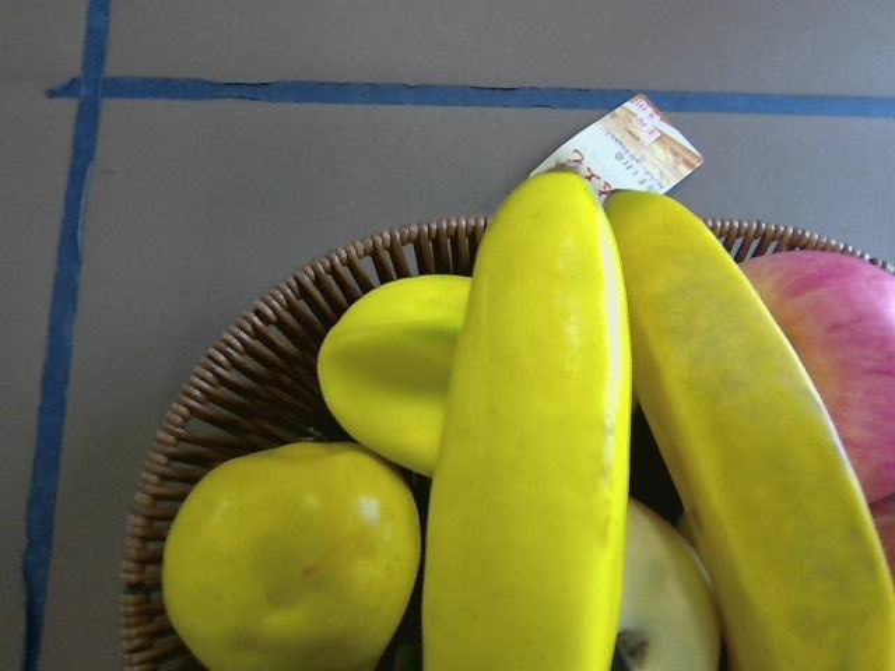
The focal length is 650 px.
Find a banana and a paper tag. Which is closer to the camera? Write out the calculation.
Banana: pixel (778, 516), depth ≈ 15.2 cm
Paper tag: pixel (632, 150), depth ≈ 27.7 cm
Depths: 15.2 < 27.7
Closer: banana
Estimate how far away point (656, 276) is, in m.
0.177
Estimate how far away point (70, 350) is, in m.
0.247
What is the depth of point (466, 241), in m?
0.225
